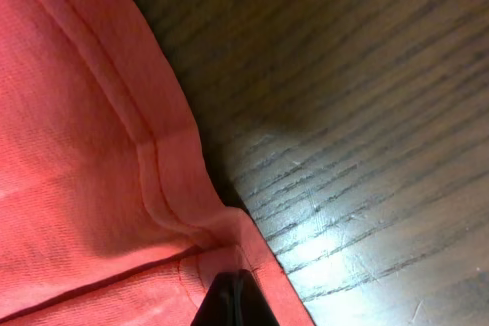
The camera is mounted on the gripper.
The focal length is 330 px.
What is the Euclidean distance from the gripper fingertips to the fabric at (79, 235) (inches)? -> Approx. 1.9in.
